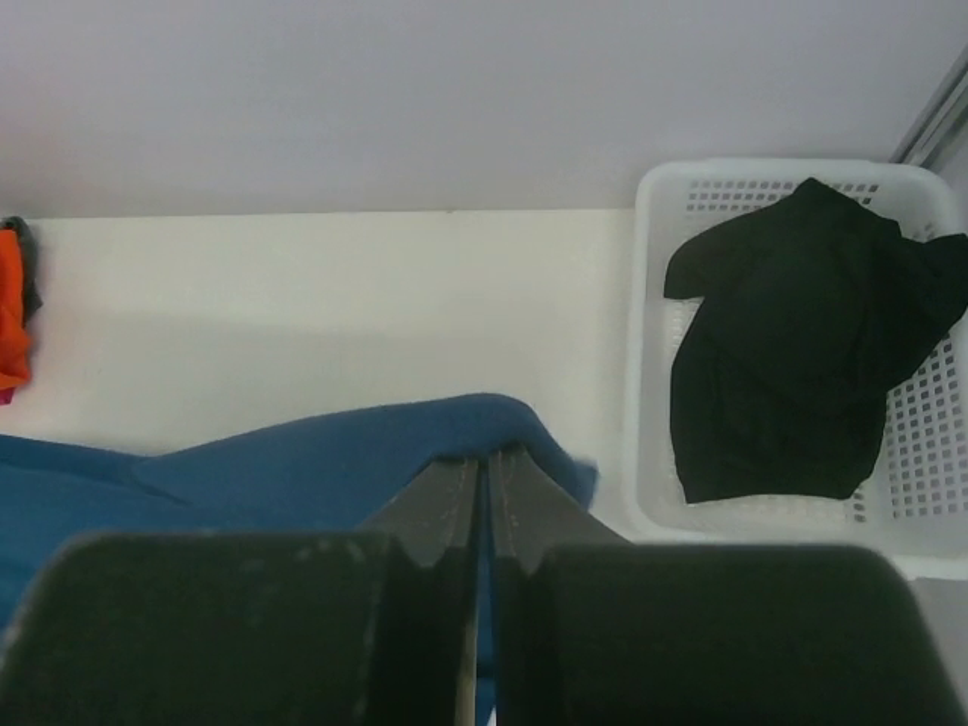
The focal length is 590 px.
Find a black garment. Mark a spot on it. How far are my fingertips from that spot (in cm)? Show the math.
Where the fingertips would meet: at (480, 440), depth ≈ 14.9 cm
Black garment: at (825, 309), depth ≈ 53.6 cm
Ahead = object depth - fingertip depth = 53.6 - 14.9 = 38.7 cm
Right of the fingertips ≈ 31.2 cm
Down from the fingertips ≈ -7.4 cm
Distance = √(ahead² + right² + down²) = √(38.7² + 31.2² + (-7.4)²) = 50.3 cm
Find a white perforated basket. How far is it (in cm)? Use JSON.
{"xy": [909, 510], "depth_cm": 48.3}
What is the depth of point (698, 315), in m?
0.597
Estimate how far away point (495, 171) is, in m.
0.639
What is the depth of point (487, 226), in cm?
69.5
